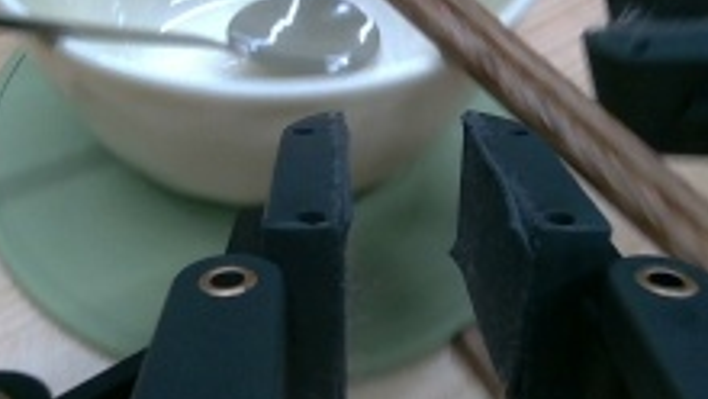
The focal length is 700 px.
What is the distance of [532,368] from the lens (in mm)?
83

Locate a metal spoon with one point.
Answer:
(304, 30)

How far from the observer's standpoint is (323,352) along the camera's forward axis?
8.2 cm

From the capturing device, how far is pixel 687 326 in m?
0.065

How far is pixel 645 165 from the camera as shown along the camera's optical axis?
11.5cm

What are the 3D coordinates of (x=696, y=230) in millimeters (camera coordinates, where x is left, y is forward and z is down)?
(-52, 107, 4)

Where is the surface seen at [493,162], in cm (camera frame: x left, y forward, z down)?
(-1.9, 9.5, -0.5)

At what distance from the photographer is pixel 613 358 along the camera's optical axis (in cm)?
7.5

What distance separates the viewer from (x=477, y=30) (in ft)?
0.456

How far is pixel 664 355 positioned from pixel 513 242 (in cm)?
2.5

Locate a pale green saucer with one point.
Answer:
(69, 233)

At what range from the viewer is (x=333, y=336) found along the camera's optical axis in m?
0.081

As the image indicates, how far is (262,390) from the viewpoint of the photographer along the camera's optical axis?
0.187ft

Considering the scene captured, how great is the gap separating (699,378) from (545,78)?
0.083 meters
